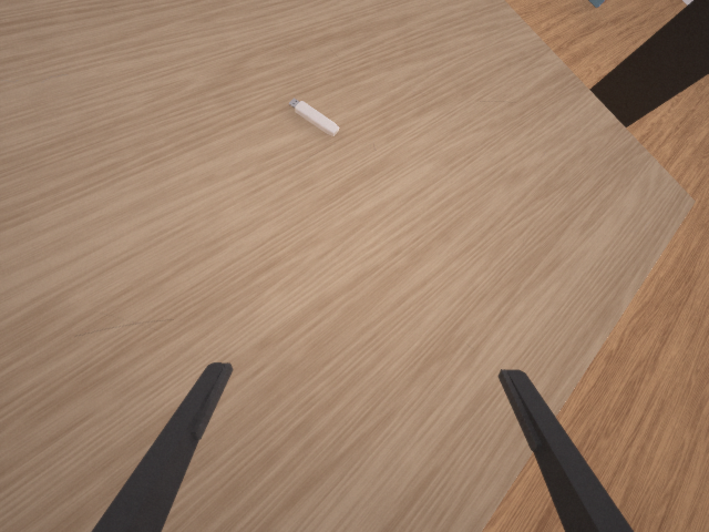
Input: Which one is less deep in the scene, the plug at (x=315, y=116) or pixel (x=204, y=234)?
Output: pixel (x=204, y=234)
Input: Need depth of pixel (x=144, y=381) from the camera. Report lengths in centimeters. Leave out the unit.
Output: 15.7
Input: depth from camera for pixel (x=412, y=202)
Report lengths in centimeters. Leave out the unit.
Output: 23.7
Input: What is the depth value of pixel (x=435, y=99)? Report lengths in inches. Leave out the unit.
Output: 11.1
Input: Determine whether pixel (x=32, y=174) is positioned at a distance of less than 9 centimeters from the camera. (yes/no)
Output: No
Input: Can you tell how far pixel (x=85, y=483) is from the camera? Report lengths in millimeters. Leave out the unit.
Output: 140
